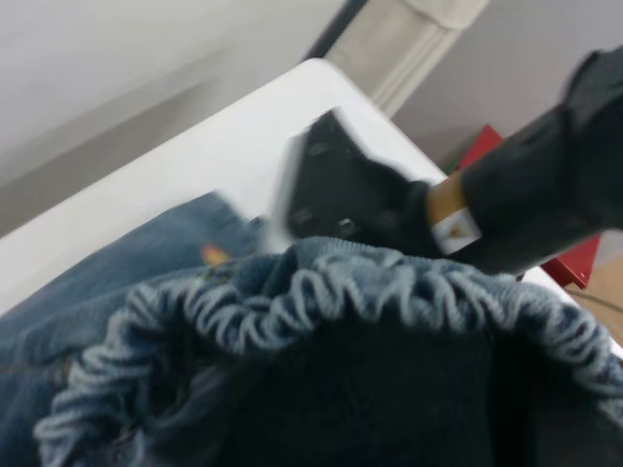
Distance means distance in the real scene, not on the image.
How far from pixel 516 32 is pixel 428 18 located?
0.307 m

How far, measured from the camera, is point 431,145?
1.356 metres

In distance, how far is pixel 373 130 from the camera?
2.076 feet

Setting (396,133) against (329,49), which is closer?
(396,133)

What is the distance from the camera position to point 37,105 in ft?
1.475

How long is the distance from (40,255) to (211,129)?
193 millimetres

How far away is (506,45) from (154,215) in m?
0.954

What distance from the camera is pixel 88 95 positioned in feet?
1.637

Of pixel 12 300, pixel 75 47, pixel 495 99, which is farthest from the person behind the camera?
pixel 495 99

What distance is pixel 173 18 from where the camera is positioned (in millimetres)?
522

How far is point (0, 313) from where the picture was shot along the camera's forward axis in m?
0.322

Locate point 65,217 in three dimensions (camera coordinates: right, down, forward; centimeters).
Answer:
(-15.8, -1.5, 37.6)

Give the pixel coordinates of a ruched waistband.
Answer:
(342, 297)

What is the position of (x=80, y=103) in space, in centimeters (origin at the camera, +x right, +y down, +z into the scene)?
(-19.6, -11.4, 49.8)

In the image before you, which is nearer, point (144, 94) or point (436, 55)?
point (144, 94)

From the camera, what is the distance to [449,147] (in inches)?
53.13

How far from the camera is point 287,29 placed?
0.787m

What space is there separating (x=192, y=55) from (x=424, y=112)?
79.3 centimetres
